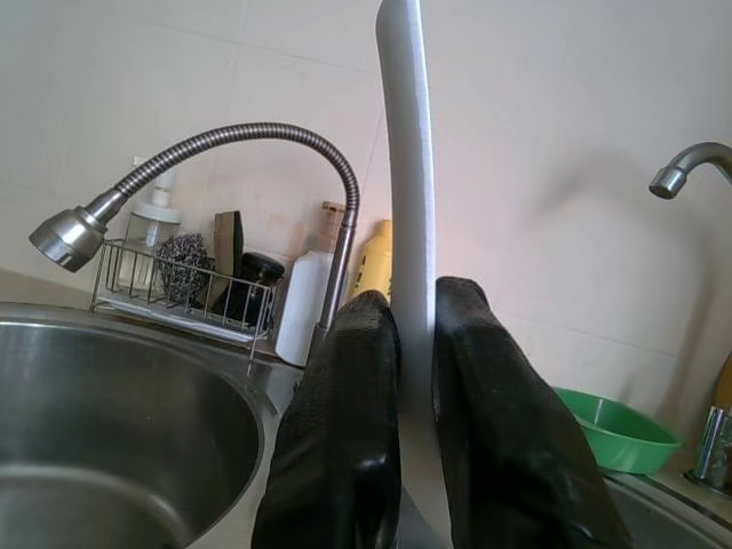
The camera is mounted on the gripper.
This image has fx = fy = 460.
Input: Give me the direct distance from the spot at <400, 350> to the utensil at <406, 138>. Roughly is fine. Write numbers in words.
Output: Thirty-eight millimetres.
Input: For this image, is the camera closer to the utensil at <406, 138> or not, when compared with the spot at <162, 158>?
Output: Yes.
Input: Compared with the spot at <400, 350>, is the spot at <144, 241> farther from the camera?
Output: Yes.
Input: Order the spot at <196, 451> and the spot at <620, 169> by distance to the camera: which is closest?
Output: The spot at <196, 451>.
